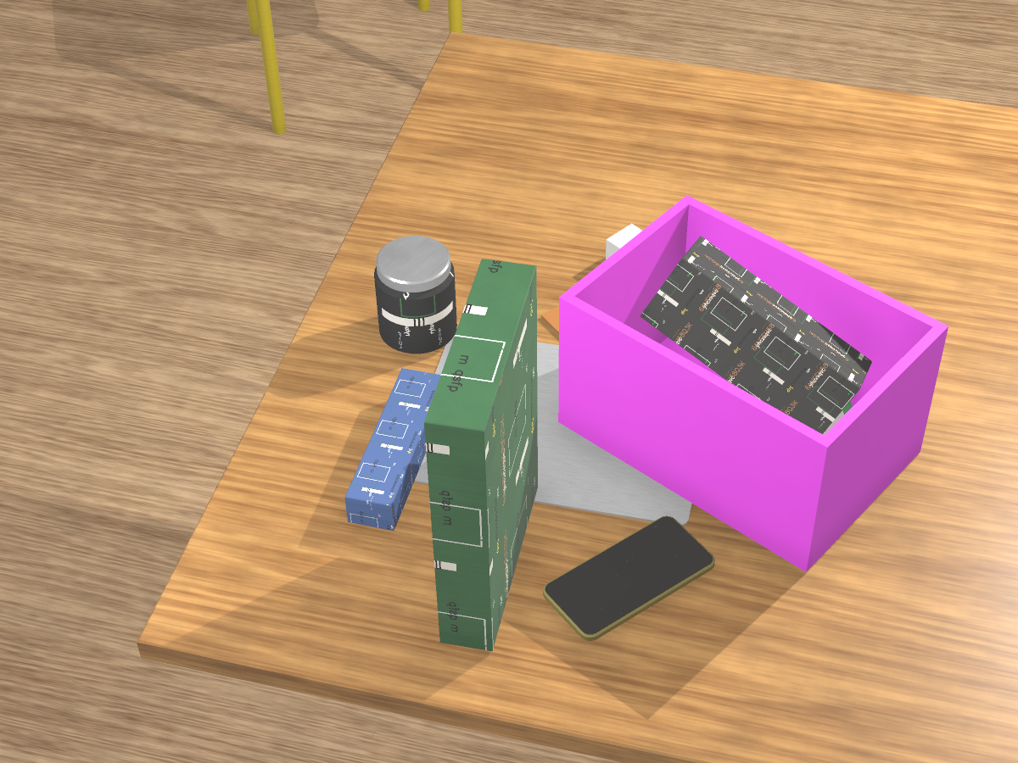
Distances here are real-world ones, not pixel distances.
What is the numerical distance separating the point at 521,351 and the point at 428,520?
0.265 meters

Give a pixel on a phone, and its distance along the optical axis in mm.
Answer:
(628, 577), 1582 mm

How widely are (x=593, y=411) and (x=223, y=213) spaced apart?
183.6 centimetres

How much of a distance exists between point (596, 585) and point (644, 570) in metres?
0.048

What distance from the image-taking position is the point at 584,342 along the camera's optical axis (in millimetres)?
1629

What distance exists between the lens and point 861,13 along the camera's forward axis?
3.833m

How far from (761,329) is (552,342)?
0.306 meters

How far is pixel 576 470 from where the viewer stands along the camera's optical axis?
169.0cm

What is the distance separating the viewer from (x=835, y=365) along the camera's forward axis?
1577mm

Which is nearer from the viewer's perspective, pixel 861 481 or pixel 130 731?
pixel 861 481

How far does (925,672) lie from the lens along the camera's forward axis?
1515mm

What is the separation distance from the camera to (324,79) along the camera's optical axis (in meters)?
3.684

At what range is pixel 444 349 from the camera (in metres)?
1.815

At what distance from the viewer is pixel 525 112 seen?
211.7cm

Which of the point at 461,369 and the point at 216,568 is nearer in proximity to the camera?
the point at 461,369

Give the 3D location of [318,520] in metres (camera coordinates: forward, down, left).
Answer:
(1.651, 0.134, 0.183)

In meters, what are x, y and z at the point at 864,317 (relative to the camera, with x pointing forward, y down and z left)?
(1.633, -0.061, -0.339)

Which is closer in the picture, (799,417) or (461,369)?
(461,369)
